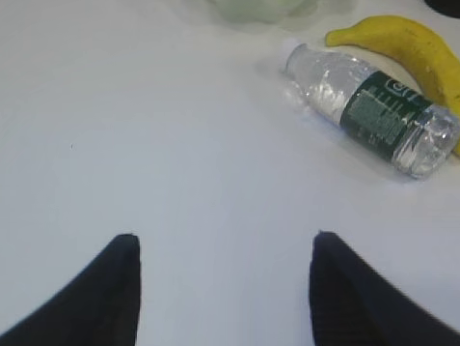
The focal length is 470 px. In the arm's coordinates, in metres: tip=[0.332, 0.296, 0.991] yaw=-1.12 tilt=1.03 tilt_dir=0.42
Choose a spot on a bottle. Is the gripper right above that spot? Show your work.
Bottle: at (386, 115)
Where the gripper would land: below the picture
Gap right in the picture ≈ 0.144 m
Gap up in the picture ≈ 0.207 m
Picture right, in the arm's axes = (cos(yaw), sin(yaw)) = (cos(-1.12), sin(-1.12)) = (0.436, -0.900)
Picture up, in the arm's axes = (-sin(yaw), cos(yaw)) = (0.900, 0.436)
Move = gap right × picture right + gap up × picture up = 0.144 × (0.436, -0.900) + 0.207 × (0.900, 0.436) = (0.249, -0.039) m
Goal = tip + move = (0.332, 0.296) + (0.249, -0.039) = (0.581, 0.257) m
Length of the move = √(0.249² + (-0.039)²) = 0.252 m
Lined up (within 0.02 m)? 0.252 ≥ 0.02, so no
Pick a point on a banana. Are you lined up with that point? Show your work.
Banana: at (399, 38)
Where the gripper would land: below the picture
Gap right in the picture ≈ 0.189 m
Gap up in the picture ≈ 0.329 m
Picture right, in the arm's axes = (cos(yaw), sin(yaw)) = (cos(-1.12), sin(-1.12)) = (0.436, -0.900)
Picture up, in the arm's axes = (-sin(yaw), cos(yaw)) = (0.900, 0.436)
Move = gap right × picture right + gap up × picture up = 0.189 × (0.436, -0.900) + 0.329 × (0.900, 0.436) = (0.379, -0.027) m
Goal = tip + move = (0.332, 0.296) + (0.379, -0.027) = (0.711, 0.269) m
Length of the move = √(0.379² + (-0.027)²) = 0.380 m
Lined up (within 0.02 m)? 0.380 ≥ 0.02, so no
